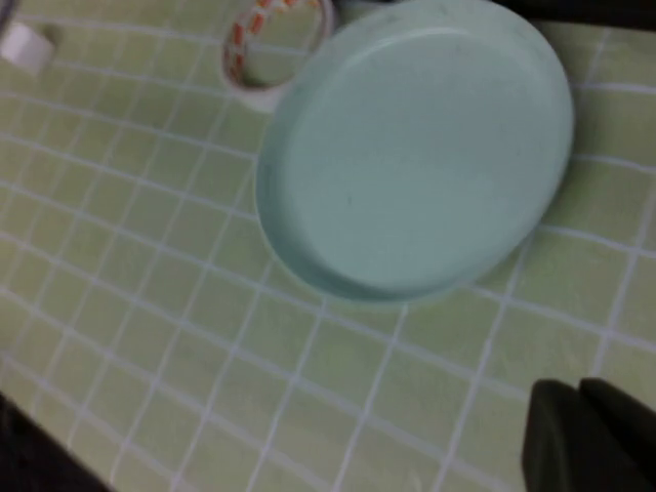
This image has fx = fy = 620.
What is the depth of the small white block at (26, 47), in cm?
55.8
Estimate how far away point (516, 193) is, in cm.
32.6
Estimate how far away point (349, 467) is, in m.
0.32
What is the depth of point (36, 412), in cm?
44.1
